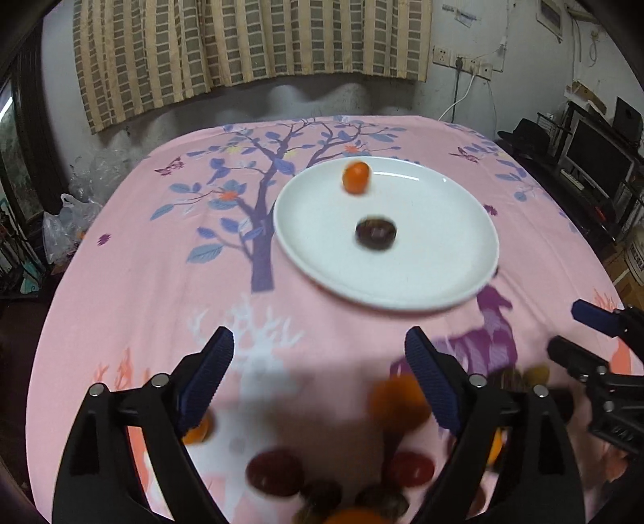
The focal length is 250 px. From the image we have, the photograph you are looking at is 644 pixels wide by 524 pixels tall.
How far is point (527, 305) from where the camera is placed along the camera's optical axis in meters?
0.197

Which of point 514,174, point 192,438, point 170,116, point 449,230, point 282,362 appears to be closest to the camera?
point 192,438

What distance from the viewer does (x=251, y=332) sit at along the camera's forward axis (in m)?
0.202

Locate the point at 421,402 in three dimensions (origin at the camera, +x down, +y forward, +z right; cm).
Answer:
(8.9, 13.2, 6.6)

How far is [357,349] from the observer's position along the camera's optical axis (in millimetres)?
190

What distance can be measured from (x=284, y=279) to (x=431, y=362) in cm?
17.2

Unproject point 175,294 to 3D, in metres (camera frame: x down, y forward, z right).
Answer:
(0.030, 0.224, -0.147)

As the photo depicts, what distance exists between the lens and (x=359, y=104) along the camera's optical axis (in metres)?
0.857

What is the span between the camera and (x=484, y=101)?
79.1cm

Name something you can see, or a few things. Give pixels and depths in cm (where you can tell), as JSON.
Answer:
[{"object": "pink tablecloth", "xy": [141, 282], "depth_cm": 23.0}, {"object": "checked curtain", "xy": [242, 52]}, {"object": "white plate", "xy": [322, 250], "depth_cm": 25.6}, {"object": "dark brown fruit", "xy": [376, 233], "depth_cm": 24.2}, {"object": "screen", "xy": [595, 161]}, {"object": "small orange fruit", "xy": [356, 177], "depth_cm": 29.8}]

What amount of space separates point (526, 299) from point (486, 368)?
0.102m

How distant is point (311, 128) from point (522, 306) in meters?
0.484

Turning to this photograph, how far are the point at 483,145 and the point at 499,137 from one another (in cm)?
79.2

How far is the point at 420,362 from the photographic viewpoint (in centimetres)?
9.4

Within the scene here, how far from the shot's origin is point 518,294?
0.208m

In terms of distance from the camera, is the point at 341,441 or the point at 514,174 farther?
the point at 514,174

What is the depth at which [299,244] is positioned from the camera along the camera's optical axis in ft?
0.815

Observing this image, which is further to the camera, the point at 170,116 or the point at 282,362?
the point at 170,116
